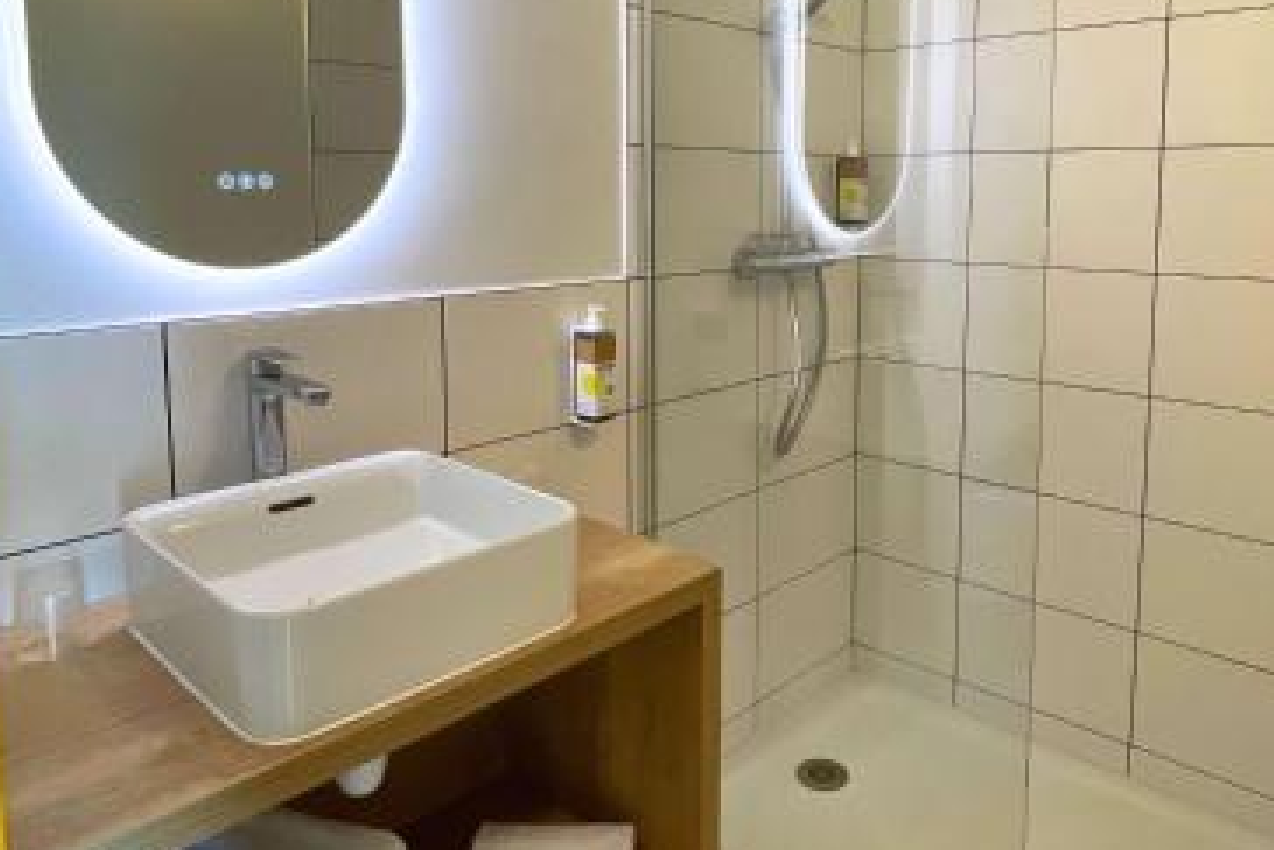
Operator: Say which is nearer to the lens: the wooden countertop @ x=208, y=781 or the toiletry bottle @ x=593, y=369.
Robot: The wooden countertop
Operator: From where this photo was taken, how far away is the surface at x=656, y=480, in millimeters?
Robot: 2202 millimeters
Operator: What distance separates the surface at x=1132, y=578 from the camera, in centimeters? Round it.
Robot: 241 centimeters
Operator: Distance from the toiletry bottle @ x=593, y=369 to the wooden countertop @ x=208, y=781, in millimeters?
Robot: 921 millimeters
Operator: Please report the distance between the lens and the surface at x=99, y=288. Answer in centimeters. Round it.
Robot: 143 centimeters
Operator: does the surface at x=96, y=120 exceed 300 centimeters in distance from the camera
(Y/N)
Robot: N
